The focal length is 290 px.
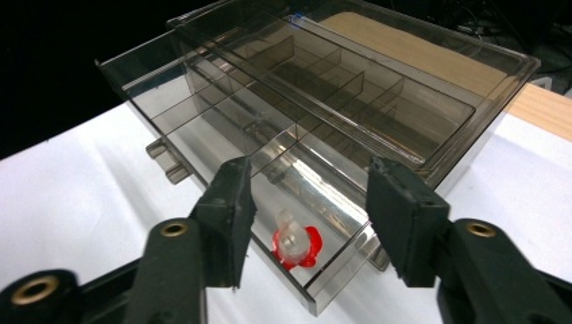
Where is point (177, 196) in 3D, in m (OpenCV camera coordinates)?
(-0.094, 0.030, 0.254)

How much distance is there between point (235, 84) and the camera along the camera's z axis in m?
0.217

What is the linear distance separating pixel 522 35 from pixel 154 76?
170.8 cm

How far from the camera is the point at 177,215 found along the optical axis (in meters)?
0.242

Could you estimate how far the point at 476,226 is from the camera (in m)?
0.068

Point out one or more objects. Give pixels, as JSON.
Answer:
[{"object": "box", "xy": [324, 101]}]

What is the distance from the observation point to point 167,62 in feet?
0.833

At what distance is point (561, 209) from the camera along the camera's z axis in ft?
0.731

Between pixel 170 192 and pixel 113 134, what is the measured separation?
111mm

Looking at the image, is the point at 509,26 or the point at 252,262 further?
the point at 509,26

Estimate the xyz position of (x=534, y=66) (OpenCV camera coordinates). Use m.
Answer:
(0.148, -0.056, 0.173)

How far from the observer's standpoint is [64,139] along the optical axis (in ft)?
1.014

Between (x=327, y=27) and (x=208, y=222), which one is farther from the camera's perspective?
(x=327, y=27)

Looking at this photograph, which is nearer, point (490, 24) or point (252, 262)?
point (252, 262)

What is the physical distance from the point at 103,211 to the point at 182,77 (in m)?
0.136

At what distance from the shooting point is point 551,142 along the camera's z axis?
10.42 inches

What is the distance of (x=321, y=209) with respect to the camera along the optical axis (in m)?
0.223

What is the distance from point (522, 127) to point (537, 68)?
13.3 cm
